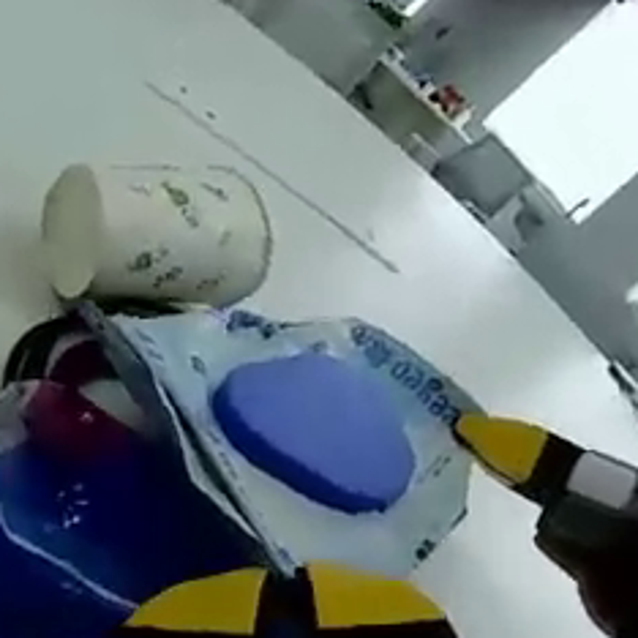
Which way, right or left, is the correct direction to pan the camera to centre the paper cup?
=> left
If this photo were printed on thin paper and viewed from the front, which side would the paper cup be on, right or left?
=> left
